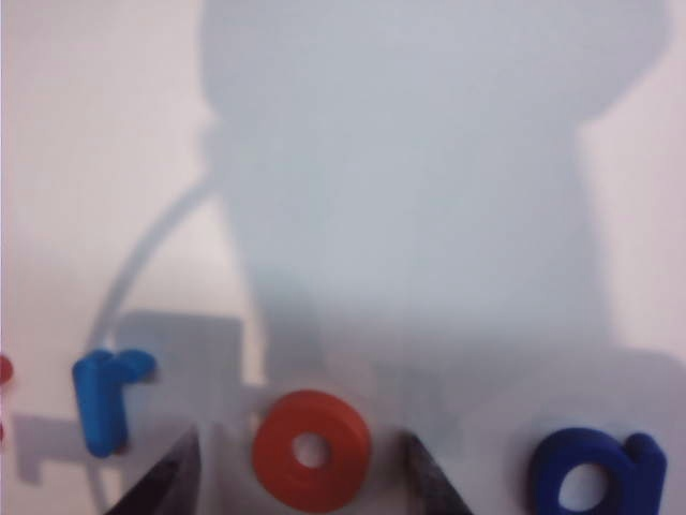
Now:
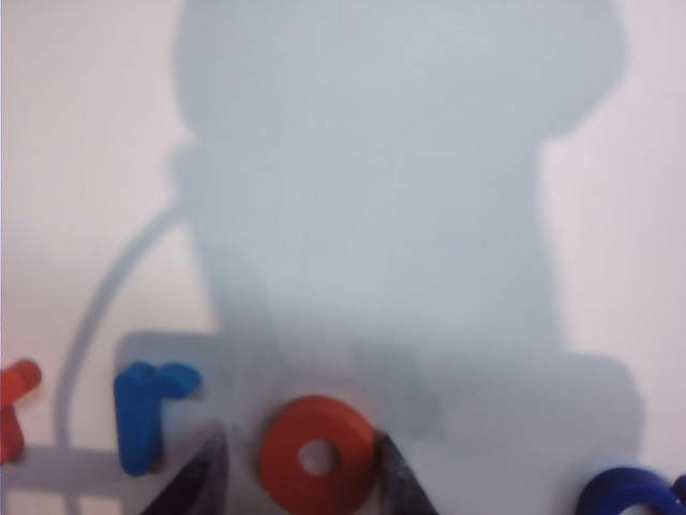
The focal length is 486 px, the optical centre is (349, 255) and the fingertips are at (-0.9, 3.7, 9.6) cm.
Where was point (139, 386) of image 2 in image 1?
[96, 371]
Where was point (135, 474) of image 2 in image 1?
[100, 456]
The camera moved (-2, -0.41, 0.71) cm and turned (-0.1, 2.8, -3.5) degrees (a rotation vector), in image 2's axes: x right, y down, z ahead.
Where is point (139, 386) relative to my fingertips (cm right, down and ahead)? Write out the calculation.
Match in image 1: (96, 371)
Lens distortion: small
Without the rotation = (96, 371) rotated by (0.1, -2.8, 3.5) degrees = (58, 356)
Parallax in x = 58 − 139 = -81 px
Pixels from centre = 58 − 349 = -291 px
Depth = (focal length × move right − pixels from centre × move ahead) / parallax = (486 × (-2) − (-291) × 0.71) / (-81) = (-972 − (-206.61)) / (-81) = -765.39 / (-81) = 9.4 cm
Right of the camera = (x − centre x) × depth / focal length = (139 − 349) × 9.4 / 486 = -4.1 cm
Down from the camera = (y − centre y) × depth / focal length = (386 − 255) × 9.4 / 486 = 2.5 cm
Offset = (right, down, depth) − fingertips = (-4.1, 2.5, 9.4) − (-0.9, 3.7, 9.6) = (-3.2, -1.2, -0.2) cm
Between the fingers? maybe
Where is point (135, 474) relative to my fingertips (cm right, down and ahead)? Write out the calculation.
Match in image 1: (100, 456)
Lens distortion: small
Without the rotation = (100, 456) rotated by (0.1, -2.8, 3.5) degrees = (57, 444)
Parallax in x = 57 − 135 = -78 px
Pixels from centre = 57 − 349 = -292 px
Depth = (focal length × move right − pixels from centre × move ahead) / parallax = (486 × (-2) − (-292) × 0.71) / (-78) = (-972 − (-207.32)) / (-78) = -764.68 / (-78) = 9.8 cm
Right of the camera = (x − centre x) × depth / focal length = (135 − 349) × 9.8 / 486 = -4.3 cm
Down from the camera = (y − centre y) × depth / focal length = (474 − 255) × 9.8 / 486 = 4.4 cm
Offset = (right, down, depth) − fingertips = (-4.3, 4.4, 9.8) − (-0.9, 3.7, 9.6) = (-3.4, 0.7, 0.2) cm
Between the fingers? maybe
